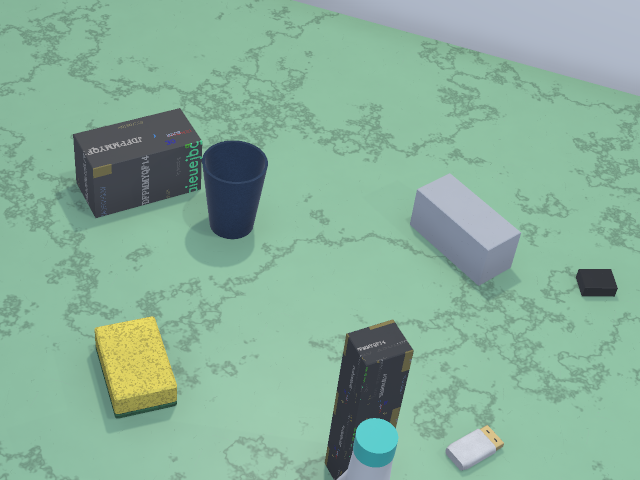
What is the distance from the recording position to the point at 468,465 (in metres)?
1.08

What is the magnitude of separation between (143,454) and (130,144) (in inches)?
13.96

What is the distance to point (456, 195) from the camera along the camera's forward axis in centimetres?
127.2

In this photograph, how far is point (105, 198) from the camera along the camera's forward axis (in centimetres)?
126.0

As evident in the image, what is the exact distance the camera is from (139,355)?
110.7 centimetres

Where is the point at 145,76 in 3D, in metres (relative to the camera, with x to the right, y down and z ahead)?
(-0.216, -0.203, 1.458)

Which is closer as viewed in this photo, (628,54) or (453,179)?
(453,179)

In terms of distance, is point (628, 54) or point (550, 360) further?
point (628, 54)

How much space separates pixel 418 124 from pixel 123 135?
14.86 inches

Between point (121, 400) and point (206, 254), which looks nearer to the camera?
point (121, 400)

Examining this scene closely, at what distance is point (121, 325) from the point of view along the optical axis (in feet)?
3.71

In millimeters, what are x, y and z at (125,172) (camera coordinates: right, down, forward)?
(-207, -72, 1248)

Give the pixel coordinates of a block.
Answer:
[596, 282]

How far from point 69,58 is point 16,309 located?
420 millimetres

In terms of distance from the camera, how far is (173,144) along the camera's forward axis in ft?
4.14

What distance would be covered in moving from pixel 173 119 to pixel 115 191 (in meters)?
0.10

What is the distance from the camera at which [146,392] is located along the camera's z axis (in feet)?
3.54

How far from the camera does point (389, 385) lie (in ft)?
3.16
